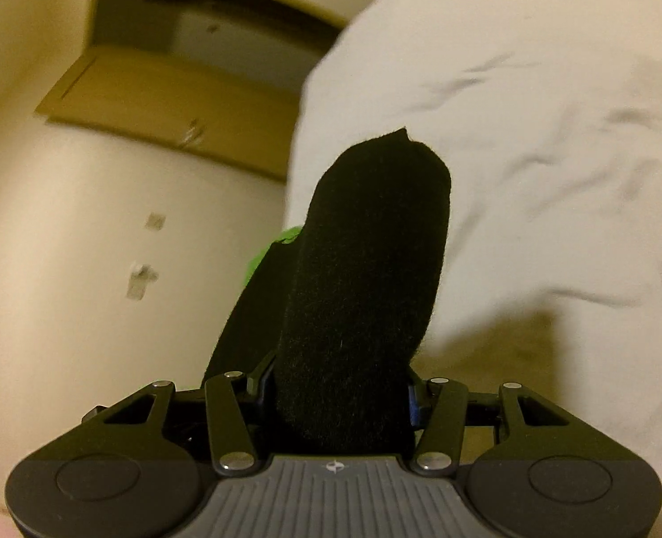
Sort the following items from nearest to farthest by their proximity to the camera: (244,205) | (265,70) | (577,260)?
(577,260) → (244,205) → (265,70)

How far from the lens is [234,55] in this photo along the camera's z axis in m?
2.968

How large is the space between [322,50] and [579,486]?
4077mm

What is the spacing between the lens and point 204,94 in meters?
1.973

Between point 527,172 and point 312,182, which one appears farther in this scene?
point 312,182

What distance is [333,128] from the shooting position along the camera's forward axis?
902mm

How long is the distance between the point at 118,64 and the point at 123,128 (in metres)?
0.624

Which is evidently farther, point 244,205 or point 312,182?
point 244,205

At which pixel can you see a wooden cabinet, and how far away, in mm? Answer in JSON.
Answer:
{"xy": [161, 103], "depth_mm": 1770}

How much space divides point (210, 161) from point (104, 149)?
762 mm

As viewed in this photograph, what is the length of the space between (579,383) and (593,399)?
0.023 m

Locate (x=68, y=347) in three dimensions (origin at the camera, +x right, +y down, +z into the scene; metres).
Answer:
(-1.349, 0.372, 1.259)

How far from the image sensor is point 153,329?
1553 mm

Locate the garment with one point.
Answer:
(268, 253)

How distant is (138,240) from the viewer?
166.2 cm

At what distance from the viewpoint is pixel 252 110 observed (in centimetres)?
218.5

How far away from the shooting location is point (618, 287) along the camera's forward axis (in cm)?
22.5

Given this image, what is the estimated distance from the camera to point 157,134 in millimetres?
1752

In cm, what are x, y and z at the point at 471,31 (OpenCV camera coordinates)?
(27.1, -47.5, 48.4)
